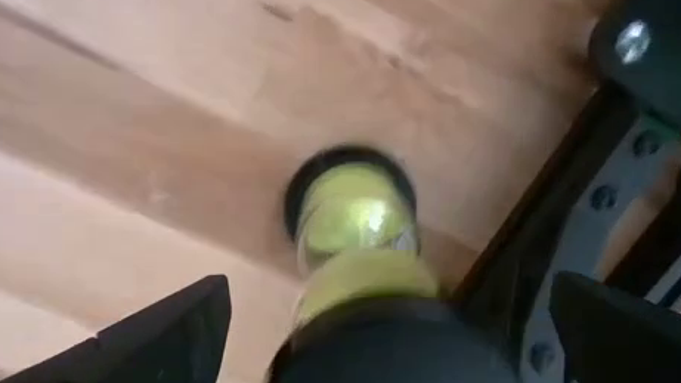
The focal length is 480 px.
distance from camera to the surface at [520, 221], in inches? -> approx. 7.0 inches
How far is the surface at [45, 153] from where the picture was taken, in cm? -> approx. 16.4 centimeters
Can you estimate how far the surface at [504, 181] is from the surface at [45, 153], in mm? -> approx. 163 millimeters
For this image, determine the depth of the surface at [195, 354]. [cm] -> approx. 8.7 centimeters
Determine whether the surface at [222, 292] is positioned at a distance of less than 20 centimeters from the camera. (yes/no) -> yes
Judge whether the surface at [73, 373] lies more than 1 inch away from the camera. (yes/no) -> yes
